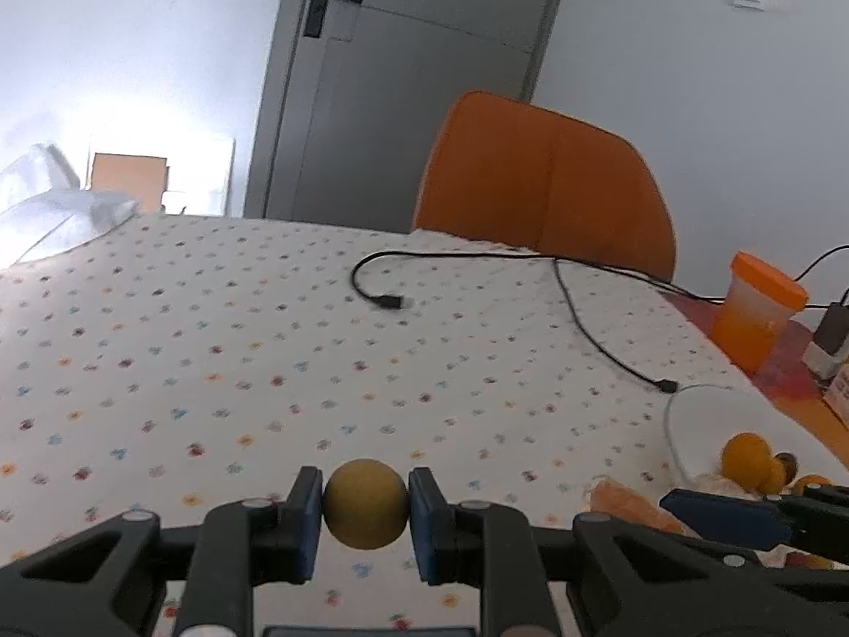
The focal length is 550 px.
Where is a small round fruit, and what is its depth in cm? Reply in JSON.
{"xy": [365, 503], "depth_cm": 13.1}
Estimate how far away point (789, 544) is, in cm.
15.0
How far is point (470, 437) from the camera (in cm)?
30.0
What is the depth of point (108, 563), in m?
0.07
